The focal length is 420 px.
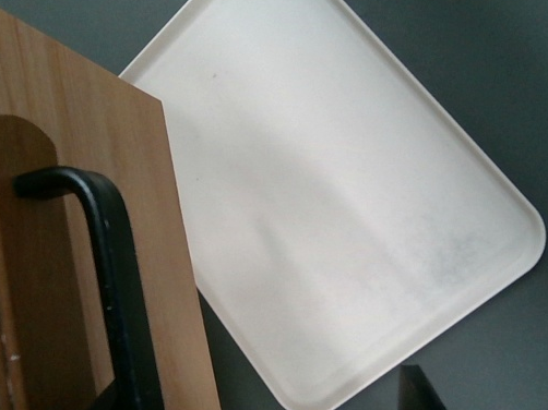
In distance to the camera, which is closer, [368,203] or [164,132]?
[164,132]

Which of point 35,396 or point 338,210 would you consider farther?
point 338,210

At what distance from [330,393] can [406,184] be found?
0.20 meters

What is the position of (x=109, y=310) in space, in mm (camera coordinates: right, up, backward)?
(-45, -29, -117)

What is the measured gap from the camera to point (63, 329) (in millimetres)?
146

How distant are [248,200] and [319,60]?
0.468 feet

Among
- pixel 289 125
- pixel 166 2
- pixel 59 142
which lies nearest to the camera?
pixel 59 142

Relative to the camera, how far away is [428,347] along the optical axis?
13.45 inches

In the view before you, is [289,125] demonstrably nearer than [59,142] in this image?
No

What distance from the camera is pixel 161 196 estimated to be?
9.27 inches

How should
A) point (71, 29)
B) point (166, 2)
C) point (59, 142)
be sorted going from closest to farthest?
point (59, 142) < point (166, 2) < point (71, 29)

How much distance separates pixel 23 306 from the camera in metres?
0.13

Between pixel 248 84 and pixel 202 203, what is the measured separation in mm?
122

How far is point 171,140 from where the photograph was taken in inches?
16.95

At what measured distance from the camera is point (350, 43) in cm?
37.7

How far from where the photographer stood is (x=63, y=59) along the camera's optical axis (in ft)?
0.64

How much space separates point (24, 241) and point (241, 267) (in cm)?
26.6

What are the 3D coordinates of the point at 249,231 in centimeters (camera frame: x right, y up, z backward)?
(-2.3, -2.6, -39.8)

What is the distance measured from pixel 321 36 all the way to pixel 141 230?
264 millimetres

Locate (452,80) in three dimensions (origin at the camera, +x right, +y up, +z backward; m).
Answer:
(0.149, 0.104, -0.347)

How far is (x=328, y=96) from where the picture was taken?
1.250ft

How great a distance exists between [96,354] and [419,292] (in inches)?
10.55

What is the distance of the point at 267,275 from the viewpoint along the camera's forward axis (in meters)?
0.39
